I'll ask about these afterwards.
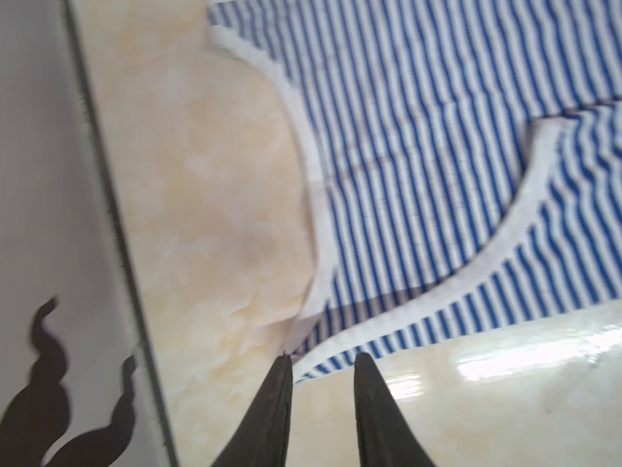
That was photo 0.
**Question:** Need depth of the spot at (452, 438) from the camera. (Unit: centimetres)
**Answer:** 17 cm

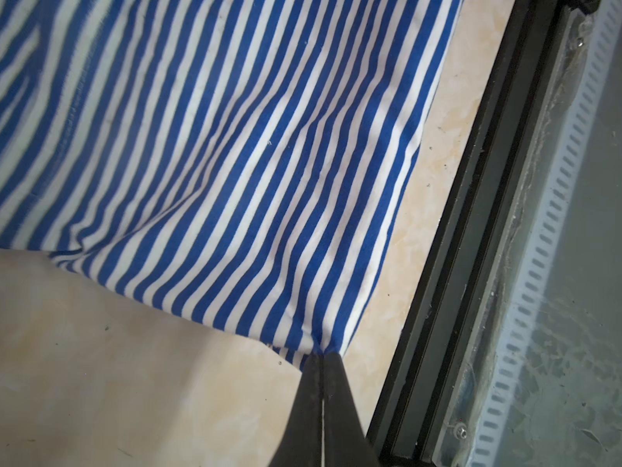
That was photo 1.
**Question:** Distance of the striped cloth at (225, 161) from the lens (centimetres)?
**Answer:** 15 cm

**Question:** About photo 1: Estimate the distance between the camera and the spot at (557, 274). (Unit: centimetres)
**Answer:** 25 cm

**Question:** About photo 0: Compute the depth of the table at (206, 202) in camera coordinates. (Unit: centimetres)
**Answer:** 20 cm

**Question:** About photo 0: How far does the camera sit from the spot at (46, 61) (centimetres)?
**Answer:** 25 cm

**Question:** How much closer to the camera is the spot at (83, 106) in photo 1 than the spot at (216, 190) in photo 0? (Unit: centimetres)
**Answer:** 7 cm

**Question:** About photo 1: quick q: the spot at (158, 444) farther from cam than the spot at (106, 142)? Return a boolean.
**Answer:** True

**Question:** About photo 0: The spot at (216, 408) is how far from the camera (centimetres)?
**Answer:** 20 cm

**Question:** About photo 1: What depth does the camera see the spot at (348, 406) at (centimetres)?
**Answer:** 7 cm

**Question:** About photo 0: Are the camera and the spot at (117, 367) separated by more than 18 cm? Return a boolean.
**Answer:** True

